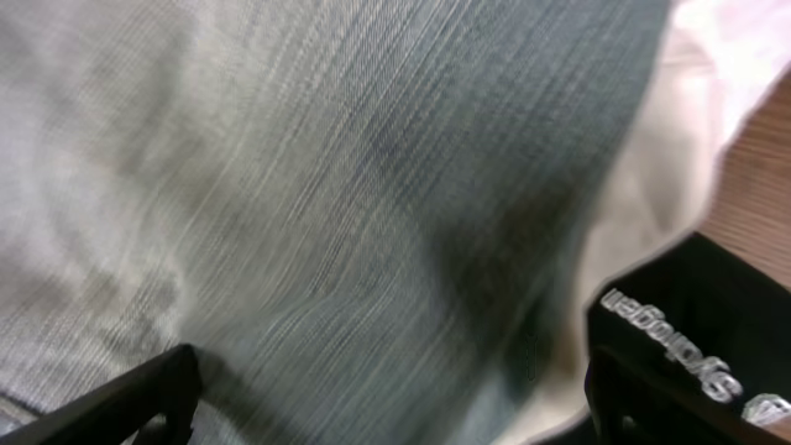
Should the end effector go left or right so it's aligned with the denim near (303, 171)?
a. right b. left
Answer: b.
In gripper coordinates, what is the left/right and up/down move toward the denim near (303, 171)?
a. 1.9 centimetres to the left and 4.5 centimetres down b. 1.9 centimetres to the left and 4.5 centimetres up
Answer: b.
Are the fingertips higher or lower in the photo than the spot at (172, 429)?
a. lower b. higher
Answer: b.
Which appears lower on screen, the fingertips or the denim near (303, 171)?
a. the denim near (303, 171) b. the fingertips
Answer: b.
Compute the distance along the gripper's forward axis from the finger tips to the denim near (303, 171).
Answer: 1.0 centimetres
